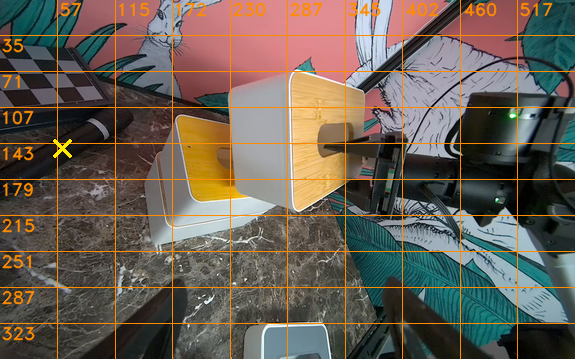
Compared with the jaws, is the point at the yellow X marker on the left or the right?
left
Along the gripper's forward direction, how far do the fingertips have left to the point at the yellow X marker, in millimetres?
232
